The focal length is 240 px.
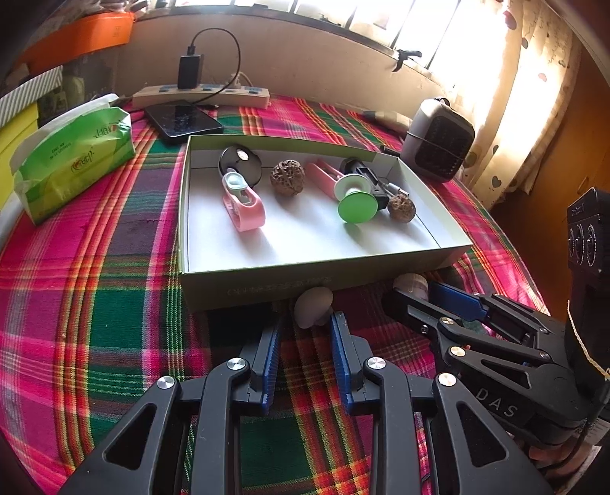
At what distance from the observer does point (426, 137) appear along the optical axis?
0.29m

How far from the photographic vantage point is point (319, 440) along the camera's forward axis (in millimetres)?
93

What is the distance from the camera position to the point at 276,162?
21.6cm

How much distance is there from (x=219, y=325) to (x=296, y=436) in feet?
0.24

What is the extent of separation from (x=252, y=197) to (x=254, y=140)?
0.252 ft

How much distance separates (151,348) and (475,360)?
151 millimetres

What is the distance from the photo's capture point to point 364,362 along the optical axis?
80mm

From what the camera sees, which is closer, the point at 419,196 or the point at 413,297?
the point at 413,297

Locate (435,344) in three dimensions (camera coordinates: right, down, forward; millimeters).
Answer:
(65, 42, 98)

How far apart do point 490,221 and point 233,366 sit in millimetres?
504

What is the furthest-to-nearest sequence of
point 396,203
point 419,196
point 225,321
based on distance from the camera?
point 419,196 > point 396,203 > point 225,321

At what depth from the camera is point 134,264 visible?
0.12m

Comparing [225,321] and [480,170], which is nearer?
[225,321]

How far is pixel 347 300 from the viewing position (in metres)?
0.15

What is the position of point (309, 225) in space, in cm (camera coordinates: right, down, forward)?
(0.4, -2.6, 18.3)

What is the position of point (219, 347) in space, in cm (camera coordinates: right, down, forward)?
(-4.5, 4.6, 11.1)

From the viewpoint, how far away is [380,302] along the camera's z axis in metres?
0.16

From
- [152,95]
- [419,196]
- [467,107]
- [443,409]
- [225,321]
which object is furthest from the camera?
[467,107]

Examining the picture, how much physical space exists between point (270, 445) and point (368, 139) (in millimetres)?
454

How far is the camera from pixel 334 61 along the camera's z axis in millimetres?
420

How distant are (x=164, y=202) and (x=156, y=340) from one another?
0.11 metres

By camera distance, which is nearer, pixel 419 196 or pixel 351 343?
pixel 351 343

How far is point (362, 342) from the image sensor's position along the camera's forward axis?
0.09 metres
